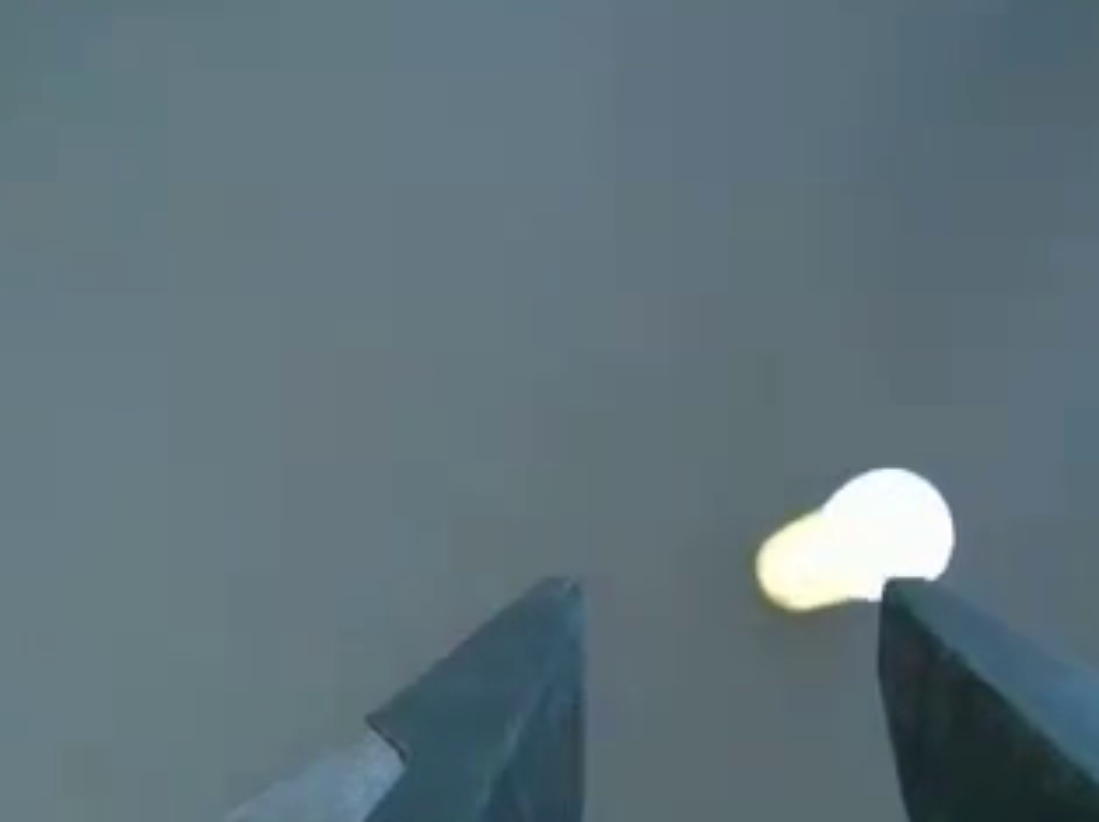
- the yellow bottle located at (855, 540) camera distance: 243 mm.
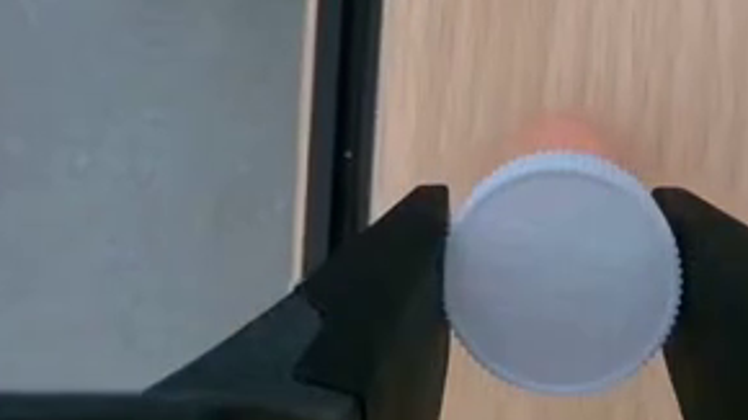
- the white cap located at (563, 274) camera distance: 89 mm.
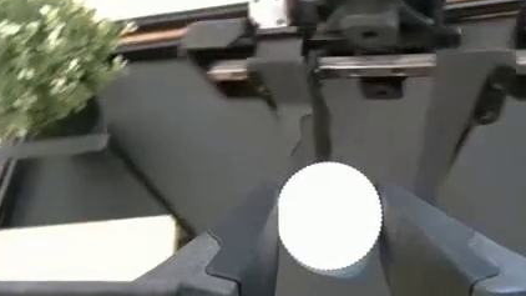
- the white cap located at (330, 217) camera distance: 95 mm.
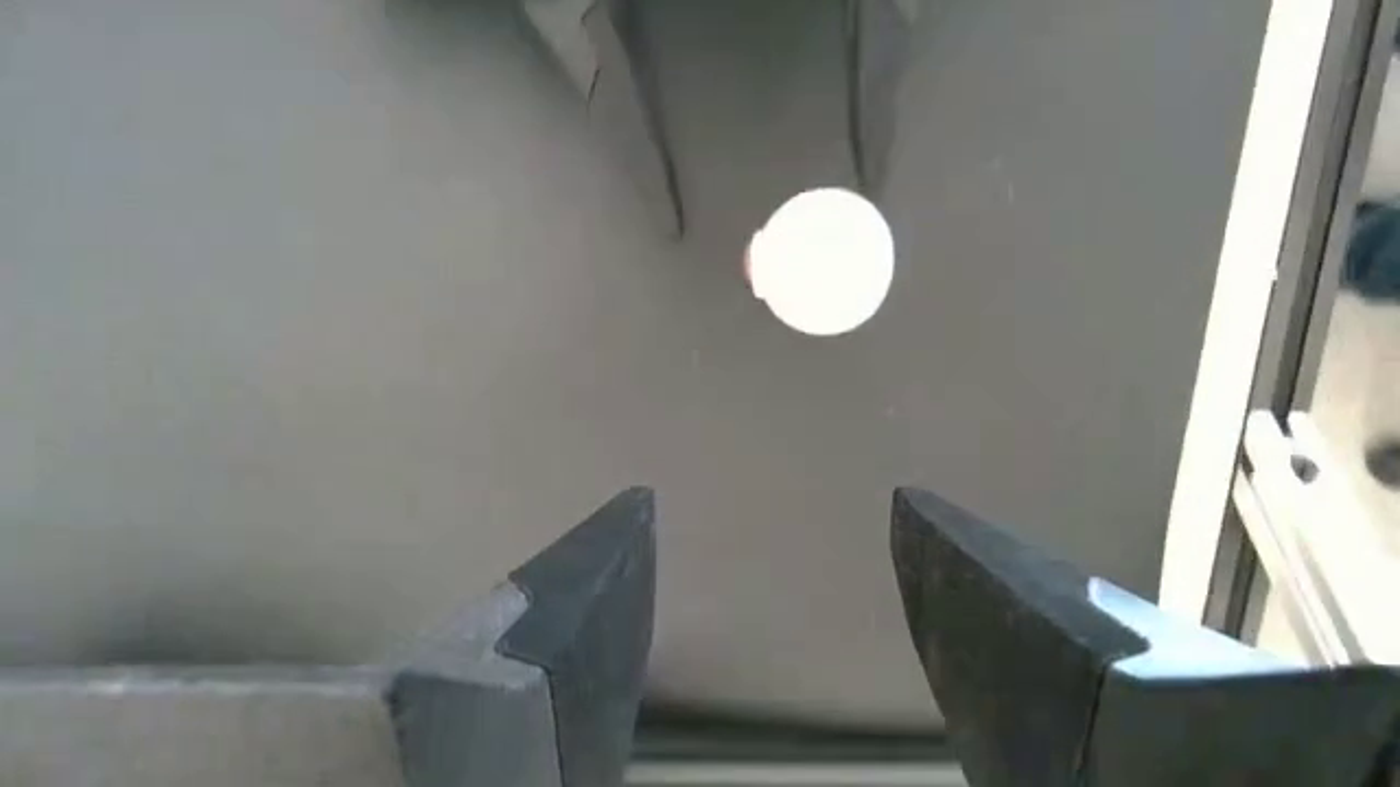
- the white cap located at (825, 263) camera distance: 140 mm.
